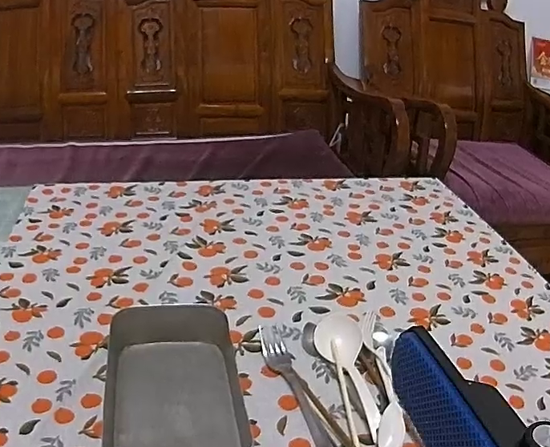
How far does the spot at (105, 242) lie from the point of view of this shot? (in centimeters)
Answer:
Its depth is about 72.0 cm.
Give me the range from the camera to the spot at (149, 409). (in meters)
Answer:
Approximately 0.448 m.
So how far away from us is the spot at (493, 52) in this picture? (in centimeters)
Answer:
Depth: 165.0 cm.
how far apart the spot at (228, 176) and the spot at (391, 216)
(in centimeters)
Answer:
The distance is about 52.3 cm.
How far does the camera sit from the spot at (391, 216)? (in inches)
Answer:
It's roughly 34.2 in from the lens.
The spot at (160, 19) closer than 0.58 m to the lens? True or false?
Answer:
False
